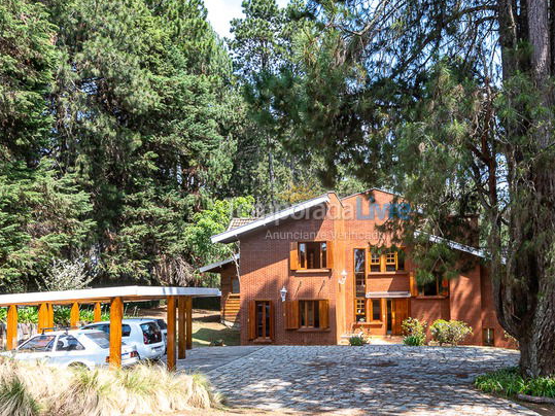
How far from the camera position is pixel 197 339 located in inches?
1024

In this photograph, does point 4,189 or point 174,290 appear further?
point 4,189

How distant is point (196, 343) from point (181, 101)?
15.6 meters

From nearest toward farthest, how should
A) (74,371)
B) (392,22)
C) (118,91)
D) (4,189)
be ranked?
(74,371), (392,22), (4,189), (118,91)

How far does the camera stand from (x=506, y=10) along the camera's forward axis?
11238 mm

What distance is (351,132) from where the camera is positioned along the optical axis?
36.5 ft

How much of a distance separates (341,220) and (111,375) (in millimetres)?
16486

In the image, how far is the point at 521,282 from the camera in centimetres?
980

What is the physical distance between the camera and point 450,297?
72.4ft

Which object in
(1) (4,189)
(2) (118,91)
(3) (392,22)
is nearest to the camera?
(3) (392,22)

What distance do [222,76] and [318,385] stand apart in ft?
101

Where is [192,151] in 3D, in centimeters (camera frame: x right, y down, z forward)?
(-515, -333, 3421)

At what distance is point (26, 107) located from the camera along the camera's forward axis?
2328 centimetres

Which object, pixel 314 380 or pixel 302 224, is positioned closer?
pixel 314 380

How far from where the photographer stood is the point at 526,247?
9283mm

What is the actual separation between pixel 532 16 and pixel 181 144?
26.0 m

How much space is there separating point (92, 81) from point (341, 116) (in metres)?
24.9

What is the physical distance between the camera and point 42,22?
2402cm

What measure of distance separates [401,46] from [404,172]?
155 inches

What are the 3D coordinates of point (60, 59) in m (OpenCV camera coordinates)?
(-9.77, -6.64, 25.93)

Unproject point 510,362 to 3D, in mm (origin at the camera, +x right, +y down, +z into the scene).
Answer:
(6509, 4326, 13638)

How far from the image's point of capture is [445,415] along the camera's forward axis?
7.97m
